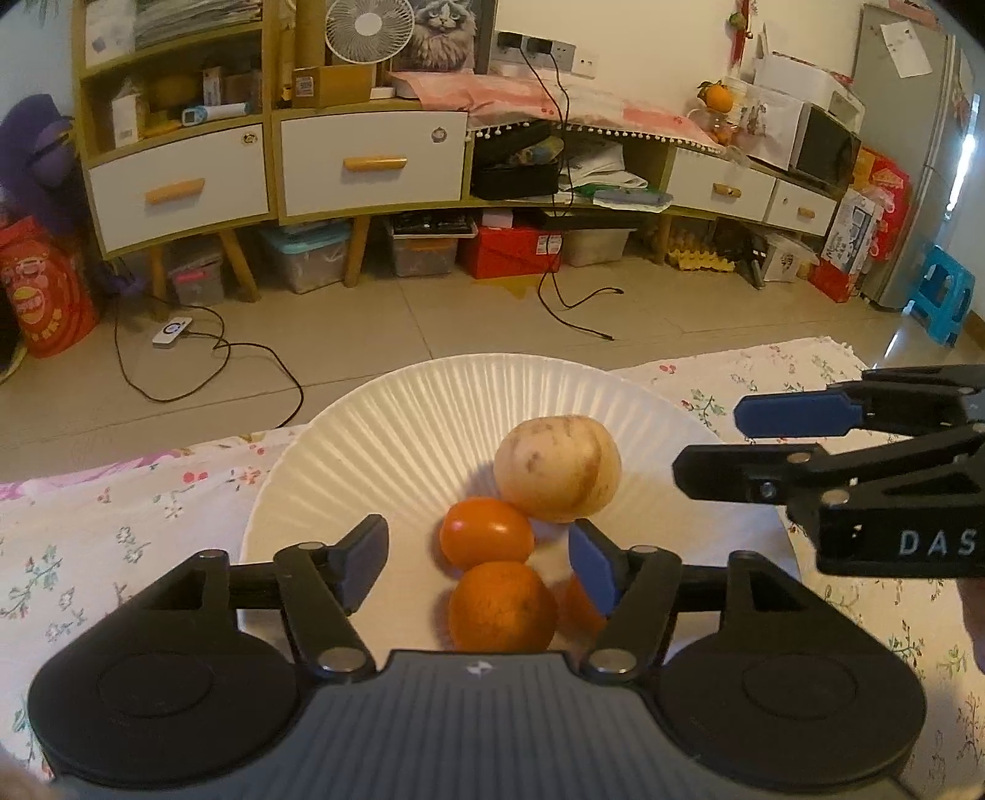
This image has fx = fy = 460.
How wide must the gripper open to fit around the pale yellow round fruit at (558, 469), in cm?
4.9 cm
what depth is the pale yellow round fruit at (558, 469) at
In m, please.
0.161 m
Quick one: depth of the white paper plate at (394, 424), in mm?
196 mm
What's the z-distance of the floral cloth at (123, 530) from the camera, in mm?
168 mm
